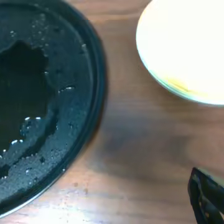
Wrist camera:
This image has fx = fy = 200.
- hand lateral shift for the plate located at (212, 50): right by 166 mm
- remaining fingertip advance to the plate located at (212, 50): 204 mm
